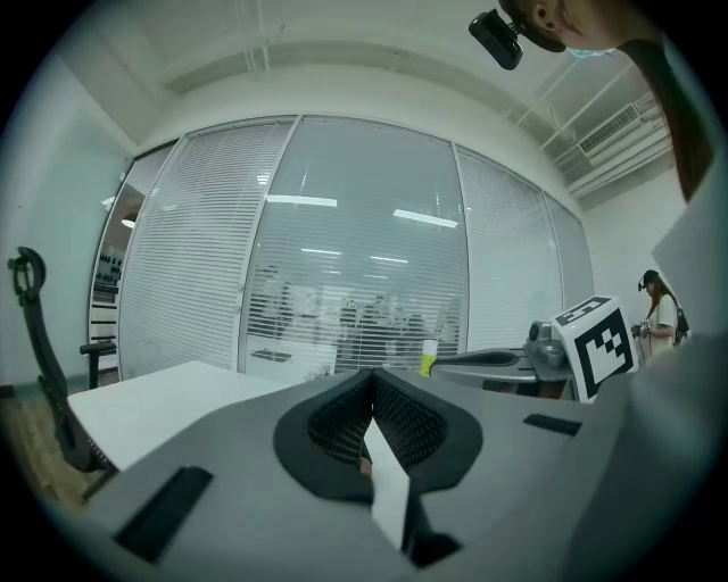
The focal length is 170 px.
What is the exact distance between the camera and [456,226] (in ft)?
2.789

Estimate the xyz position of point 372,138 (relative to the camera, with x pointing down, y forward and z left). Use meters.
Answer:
(-0.940, 0.867, -0.039)

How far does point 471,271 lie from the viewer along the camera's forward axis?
818 millimetres

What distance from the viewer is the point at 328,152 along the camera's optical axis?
2.666ft

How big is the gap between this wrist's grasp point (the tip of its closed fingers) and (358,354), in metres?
0.640

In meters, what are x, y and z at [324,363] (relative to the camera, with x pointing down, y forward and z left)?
(0.318, 0.682, 0.176)

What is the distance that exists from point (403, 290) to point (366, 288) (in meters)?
0.166

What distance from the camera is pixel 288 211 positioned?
741mm

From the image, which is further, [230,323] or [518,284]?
[518,284]

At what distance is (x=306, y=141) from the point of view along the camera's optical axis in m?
0.806

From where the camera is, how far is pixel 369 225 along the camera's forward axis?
2.574 feet

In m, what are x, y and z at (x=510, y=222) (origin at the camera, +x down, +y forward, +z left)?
(-0.457, 0.933, -0.990)

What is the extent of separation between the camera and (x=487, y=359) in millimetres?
162

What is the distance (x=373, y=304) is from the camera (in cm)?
74.1

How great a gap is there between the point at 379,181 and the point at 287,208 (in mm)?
495

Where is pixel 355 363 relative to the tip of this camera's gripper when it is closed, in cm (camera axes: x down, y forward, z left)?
(26.8, 58.9, 5.4)

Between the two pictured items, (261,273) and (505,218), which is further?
(505,218)

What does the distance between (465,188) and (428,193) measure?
30.8 centimetres

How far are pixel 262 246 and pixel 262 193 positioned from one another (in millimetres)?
293

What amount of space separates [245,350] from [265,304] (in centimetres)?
23.0

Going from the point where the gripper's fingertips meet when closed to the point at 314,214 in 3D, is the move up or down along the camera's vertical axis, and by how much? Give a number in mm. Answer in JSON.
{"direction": "up", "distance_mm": 406}

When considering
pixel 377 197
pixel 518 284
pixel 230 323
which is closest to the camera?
pixel 230 323

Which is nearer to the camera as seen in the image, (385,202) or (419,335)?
(419,335)

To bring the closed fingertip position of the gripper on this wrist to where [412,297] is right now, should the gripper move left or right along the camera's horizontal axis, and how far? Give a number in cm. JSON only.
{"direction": "right", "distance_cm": 20.2}

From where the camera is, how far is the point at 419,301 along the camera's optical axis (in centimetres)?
76.8

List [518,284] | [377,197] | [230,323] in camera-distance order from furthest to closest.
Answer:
1. [518,284]
2. [377,197]
3. [230,323]

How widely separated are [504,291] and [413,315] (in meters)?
0.612
